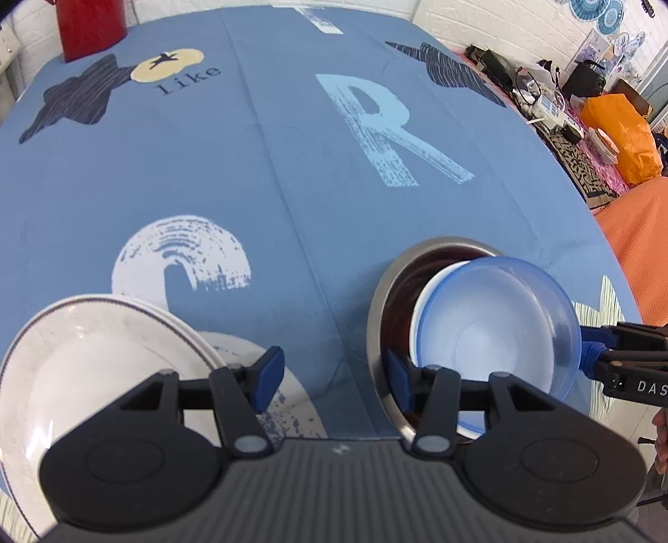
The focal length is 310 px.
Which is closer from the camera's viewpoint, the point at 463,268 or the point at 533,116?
the point at 463,268

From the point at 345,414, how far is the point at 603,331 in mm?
206

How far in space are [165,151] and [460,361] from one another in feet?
0.94

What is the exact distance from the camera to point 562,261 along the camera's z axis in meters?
0.29

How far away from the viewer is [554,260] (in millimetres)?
287

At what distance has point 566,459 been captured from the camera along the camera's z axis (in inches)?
1.76

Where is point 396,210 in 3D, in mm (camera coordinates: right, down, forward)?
(43, -56, 256)

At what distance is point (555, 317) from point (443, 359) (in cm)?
7.6

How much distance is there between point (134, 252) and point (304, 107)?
0.725ft

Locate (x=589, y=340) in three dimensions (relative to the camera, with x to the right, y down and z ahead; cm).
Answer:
(19.1, 4.9, 18.4)

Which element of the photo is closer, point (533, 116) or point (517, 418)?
point (517, 418)

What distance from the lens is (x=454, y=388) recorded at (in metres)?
0.09

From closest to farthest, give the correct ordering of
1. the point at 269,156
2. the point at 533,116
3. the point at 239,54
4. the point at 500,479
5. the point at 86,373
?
the point at 500,479 → the point at 86,373 → the point at 269,156 → the point at 239,54 → the point at 533,116

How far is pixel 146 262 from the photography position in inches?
7.33

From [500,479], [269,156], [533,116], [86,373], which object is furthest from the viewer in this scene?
[533,116]

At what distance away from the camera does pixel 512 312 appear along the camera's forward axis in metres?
0.17

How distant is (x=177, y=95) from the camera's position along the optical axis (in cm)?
26.6

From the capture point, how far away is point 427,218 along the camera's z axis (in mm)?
262

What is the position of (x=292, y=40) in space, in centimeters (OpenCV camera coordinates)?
(-8.2, -36.8, 37.6)

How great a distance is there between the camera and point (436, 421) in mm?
68

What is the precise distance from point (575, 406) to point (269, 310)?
0.940ft

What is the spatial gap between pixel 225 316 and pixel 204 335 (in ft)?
0.06

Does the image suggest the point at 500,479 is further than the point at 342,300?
No
